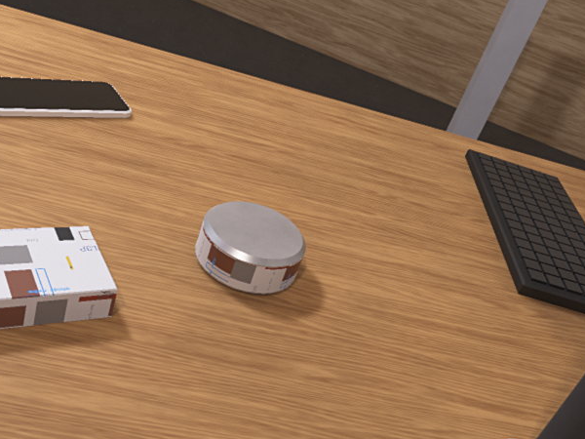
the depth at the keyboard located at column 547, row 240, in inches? 29.5 inches
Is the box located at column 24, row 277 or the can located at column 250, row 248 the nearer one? the box
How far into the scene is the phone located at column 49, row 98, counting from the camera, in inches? 26.8 inches
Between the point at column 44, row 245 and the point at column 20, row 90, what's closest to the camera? the point at column 44, row 245
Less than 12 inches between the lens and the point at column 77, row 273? no
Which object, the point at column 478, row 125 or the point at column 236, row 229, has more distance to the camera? the point at column 478, row 125
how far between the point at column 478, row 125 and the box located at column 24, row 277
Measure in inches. 102.7 inches
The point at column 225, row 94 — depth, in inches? 33.4 inches
